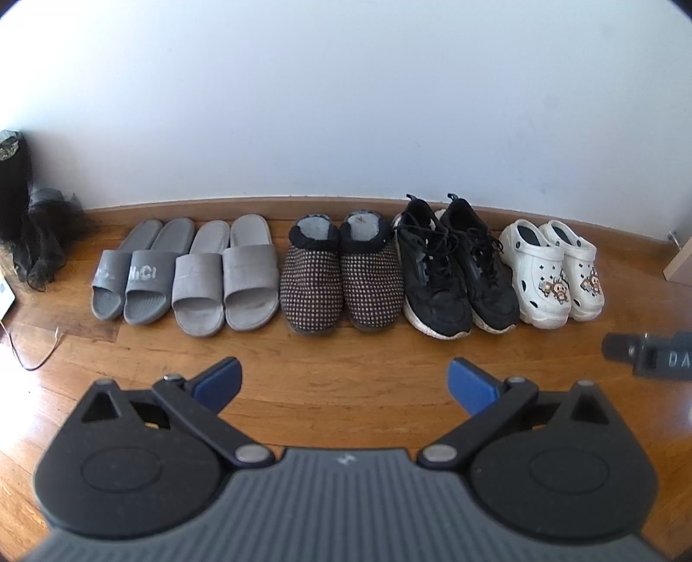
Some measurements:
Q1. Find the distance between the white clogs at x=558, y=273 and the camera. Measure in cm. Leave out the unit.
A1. 46.3

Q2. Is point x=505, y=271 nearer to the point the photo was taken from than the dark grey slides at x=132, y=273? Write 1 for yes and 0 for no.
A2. 0

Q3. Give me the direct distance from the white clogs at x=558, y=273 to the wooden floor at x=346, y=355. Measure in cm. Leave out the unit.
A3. 38.8

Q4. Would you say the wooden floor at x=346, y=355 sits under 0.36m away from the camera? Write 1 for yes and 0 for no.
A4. 0

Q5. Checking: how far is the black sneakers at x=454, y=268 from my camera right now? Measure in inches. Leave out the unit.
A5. 19.6

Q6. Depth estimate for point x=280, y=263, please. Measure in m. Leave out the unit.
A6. 0.546

